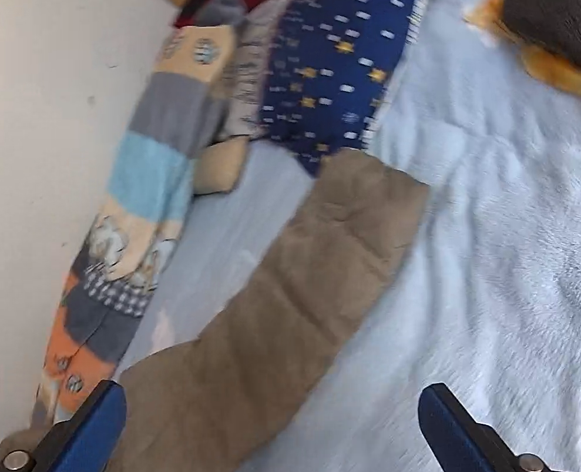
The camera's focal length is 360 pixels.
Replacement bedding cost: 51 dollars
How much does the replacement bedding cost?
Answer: The replacement bedding costs 51 dollars.
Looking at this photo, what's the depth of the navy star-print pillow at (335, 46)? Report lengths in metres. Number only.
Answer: 0.364
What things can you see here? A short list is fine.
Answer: Brown fabric, pale blue sheet, navy star-print item, patterned strip, gripper fingers.
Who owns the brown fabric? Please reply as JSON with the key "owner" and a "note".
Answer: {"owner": null, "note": "The photo can't show who owns the brown fabric."}
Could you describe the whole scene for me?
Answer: A long piece of brown fabric lies across a rumpled pale blue sheet, with a navy star-print fabric item near its far end. A colorful patchwork-like strip with animal pictures runs along the left side by a plain light wall. Two dark blue gripper fingers show at the bottom corners.
